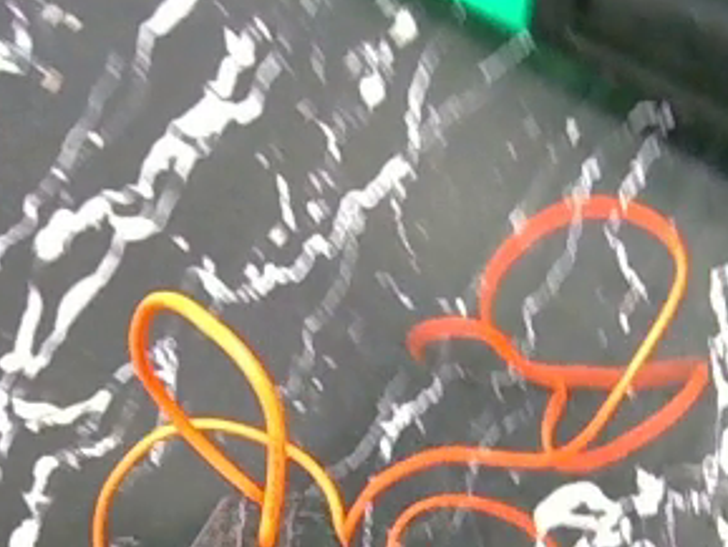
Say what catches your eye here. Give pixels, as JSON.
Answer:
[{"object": "cables", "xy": [542, 381]}]

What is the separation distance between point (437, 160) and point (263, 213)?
62mm

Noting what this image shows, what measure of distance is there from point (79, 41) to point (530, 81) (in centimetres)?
18.3

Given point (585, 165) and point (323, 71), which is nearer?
point (585, 165)

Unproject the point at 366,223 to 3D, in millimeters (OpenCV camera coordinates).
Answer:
(0, -15, 343)

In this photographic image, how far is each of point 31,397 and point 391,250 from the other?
146mm

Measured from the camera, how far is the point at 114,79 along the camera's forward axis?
0.41m

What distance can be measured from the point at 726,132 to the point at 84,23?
244 millimetres

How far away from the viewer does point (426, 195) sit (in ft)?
1.10

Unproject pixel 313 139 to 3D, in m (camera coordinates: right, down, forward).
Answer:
(-0.017, -0.043, 0.361)

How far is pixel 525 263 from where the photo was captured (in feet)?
1.04

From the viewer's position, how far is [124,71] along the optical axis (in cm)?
40.6

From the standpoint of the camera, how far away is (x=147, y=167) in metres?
0.39

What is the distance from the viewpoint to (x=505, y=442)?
0.30 m

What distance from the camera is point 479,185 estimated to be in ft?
1.08

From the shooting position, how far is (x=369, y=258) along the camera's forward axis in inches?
13.37

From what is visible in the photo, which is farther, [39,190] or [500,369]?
[39,190]

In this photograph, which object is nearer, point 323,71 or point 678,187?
point 678,187
